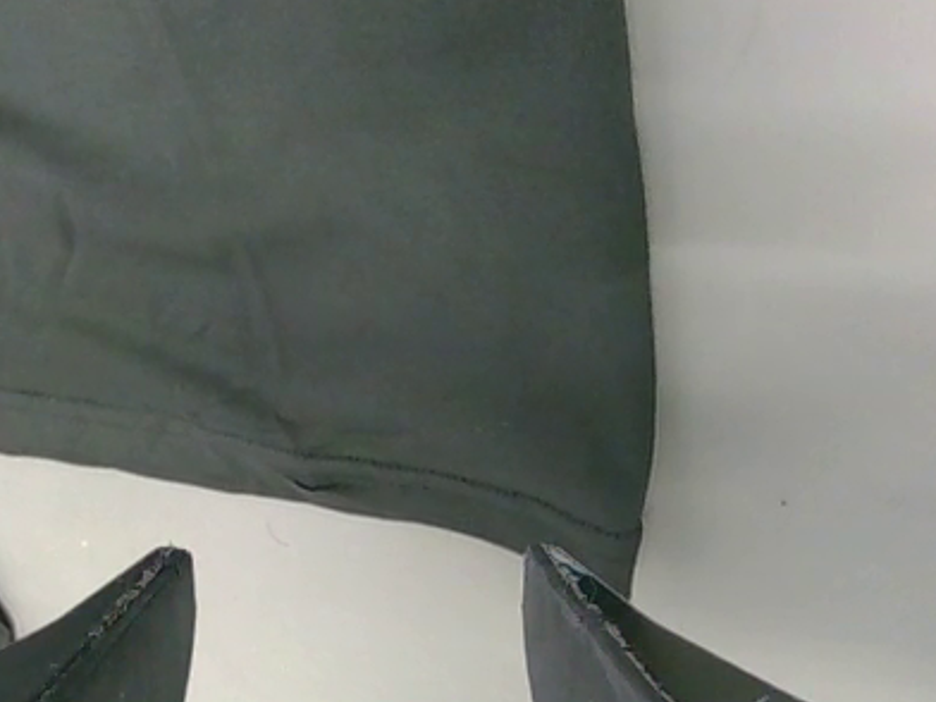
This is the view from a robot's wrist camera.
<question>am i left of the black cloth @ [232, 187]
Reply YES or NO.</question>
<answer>NO.</answer>
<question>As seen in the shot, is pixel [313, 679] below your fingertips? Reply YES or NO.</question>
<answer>YES.</answer>
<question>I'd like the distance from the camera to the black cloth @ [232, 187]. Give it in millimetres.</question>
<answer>225</answer>
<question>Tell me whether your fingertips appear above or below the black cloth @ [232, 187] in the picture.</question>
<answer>Below.</answer>
